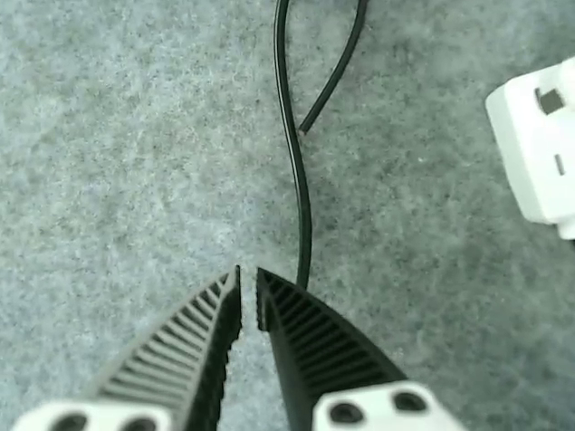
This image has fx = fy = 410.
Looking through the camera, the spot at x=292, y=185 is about 14 centimeters away.
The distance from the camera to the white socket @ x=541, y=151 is 12 centimeters.
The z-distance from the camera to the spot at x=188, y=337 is 9 centimeters.
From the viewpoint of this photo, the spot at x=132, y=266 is 15 centimeters away.
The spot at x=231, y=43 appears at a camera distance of 15 centimeters.
